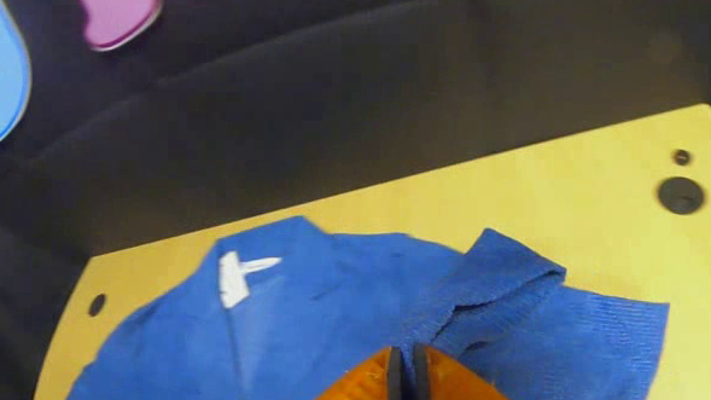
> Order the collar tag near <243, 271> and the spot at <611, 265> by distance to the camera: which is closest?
spot at <611, 265>
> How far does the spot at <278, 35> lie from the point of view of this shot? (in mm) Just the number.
320
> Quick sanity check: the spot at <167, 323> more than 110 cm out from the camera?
no
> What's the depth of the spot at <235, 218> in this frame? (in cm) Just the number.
55.5
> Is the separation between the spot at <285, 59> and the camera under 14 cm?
no
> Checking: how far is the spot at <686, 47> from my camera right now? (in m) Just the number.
0.271
